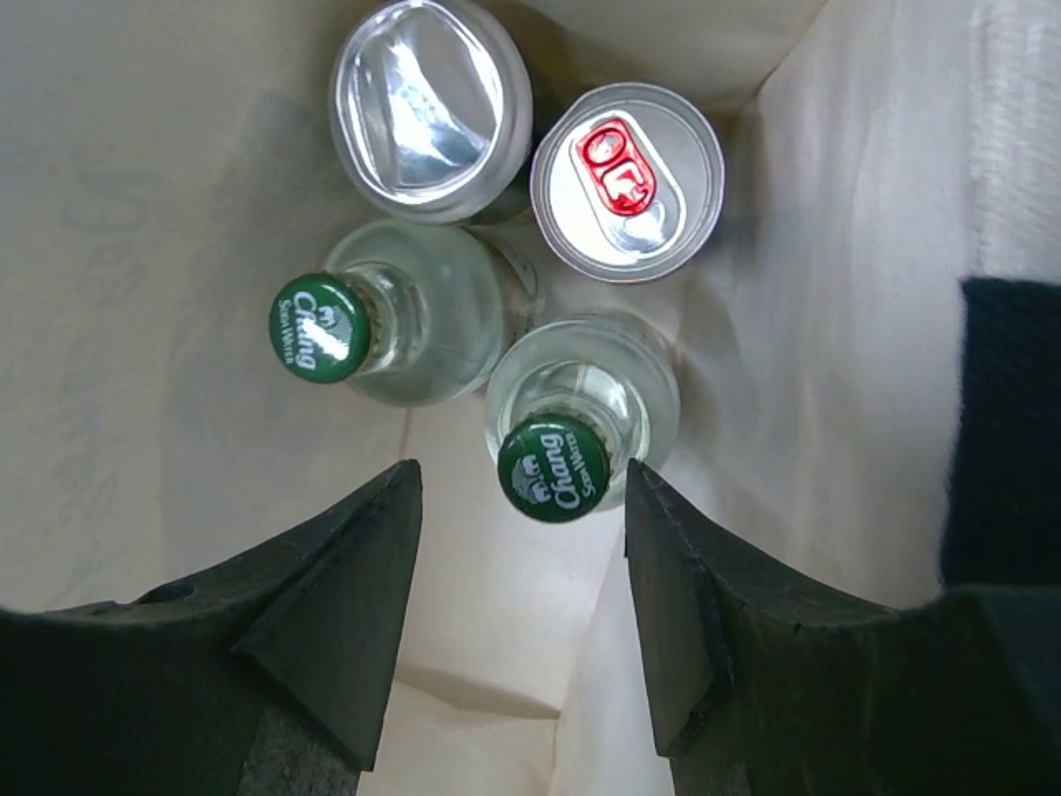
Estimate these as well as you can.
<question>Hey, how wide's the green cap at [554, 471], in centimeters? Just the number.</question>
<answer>2.6</answer>
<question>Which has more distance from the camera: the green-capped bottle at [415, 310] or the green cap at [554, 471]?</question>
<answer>green-capped bottle</answer>
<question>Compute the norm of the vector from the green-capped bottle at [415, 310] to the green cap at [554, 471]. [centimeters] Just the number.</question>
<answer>6.2</answer>
